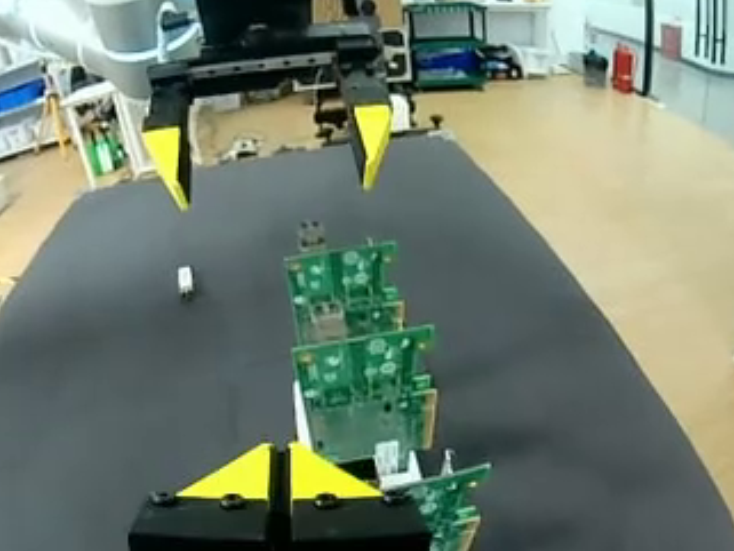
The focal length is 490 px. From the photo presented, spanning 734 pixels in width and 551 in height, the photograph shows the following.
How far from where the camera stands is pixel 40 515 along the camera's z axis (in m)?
0.28

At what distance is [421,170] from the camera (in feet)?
2.32

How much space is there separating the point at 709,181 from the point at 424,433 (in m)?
2.90

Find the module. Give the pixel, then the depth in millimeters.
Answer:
(186, 284), 501 millimeters

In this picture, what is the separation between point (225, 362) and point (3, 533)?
251 millimetres

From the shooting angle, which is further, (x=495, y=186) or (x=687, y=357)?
(x=687, y=357)

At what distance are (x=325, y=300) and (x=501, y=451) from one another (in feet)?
0.55

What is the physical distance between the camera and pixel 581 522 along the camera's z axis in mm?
265

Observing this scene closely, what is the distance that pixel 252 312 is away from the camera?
18.58 inches

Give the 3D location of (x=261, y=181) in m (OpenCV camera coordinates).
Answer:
(-0.160, -0.145, 0.723)

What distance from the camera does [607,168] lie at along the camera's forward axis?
7.998 ft

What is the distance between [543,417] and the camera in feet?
1.12

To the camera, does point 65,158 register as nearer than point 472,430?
No

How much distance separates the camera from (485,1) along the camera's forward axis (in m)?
3.76

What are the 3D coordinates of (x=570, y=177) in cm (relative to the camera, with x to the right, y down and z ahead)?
(108.2, -51.0, 236.1)

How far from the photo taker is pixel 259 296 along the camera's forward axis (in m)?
0.49

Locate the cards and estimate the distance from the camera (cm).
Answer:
[357,362], 22.0 cm

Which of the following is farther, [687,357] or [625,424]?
[687,357]

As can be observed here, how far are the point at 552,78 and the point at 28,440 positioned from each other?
4697 mm
